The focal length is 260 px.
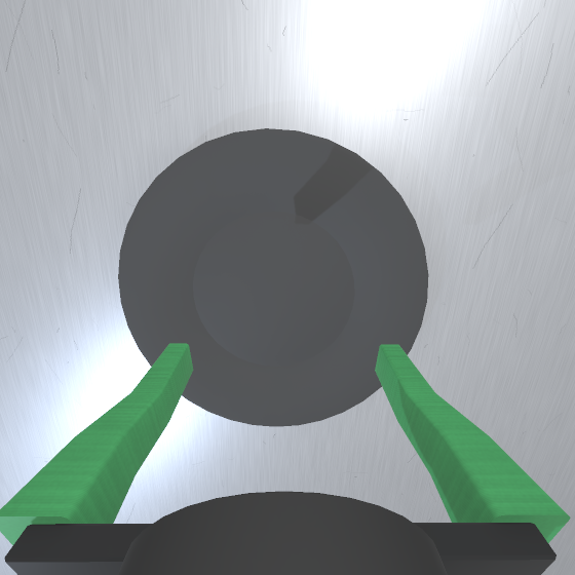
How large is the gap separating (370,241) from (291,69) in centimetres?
11.0

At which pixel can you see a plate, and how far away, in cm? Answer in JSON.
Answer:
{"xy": [273, 274], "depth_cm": 17.7}

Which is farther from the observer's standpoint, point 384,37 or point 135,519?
point 135,519

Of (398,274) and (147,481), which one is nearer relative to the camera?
(398,274)

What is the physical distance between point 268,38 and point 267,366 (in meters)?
0.206

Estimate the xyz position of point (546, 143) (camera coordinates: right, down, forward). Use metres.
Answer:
(0.156, -0.087, 0.155)

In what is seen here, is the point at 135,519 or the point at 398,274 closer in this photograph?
the point at 398,274

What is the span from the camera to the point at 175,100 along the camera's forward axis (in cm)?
15.3

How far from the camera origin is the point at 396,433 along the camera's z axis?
0.708 ft

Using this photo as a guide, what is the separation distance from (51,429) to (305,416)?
0.727 ft

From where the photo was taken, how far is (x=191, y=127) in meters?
0.157

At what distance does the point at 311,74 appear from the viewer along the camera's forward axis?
0.148 m

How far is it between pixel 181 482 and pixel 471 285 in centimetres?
29.5

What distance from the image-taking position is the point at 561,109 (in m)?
0.150

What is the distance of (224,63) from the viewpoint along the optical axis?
0.484 ft

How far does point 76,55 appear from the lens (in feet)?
0.487

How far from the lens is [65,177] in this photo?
166mm

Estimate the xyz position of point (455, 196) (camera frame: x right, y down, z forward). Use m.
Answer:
(0.107, -0.058, 0.164)
